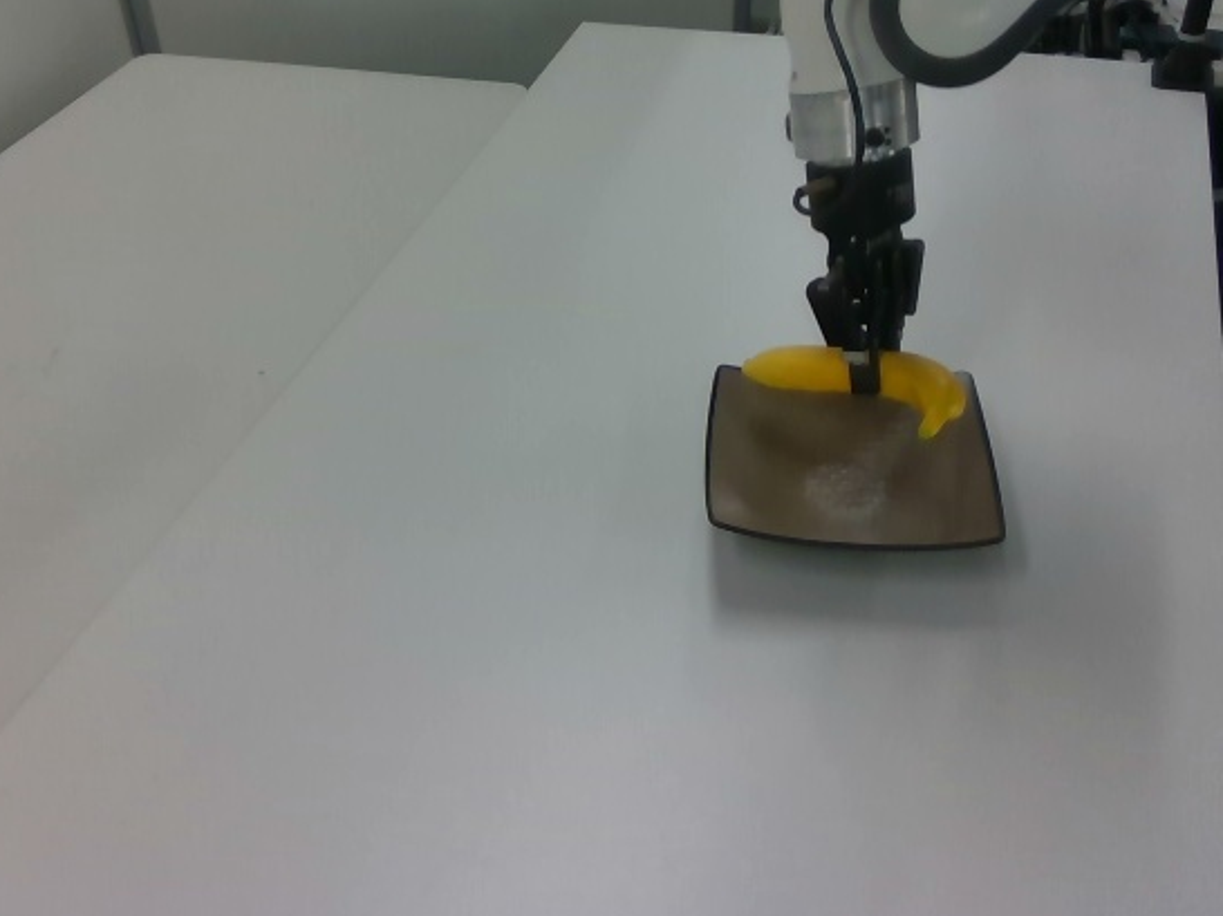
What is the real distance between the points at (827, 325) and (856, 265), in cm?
4.8
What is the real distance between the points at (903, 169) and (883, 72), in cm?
7.3
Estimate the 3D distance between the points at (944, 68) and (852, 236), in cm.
16.7
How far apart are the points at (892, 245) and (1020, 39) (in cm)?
22.6
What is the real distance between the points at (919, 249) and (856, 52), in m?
0.188
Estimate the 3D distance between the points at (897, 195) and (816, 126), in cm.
7.7
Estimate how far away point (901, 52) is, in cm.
84.8
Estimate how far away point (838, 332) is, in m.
1.005
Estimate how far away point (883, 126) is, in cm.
94.5
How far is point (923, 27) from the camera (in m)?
0.824
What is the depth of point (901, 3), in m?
0.828
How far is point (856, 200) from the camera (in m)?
0.968
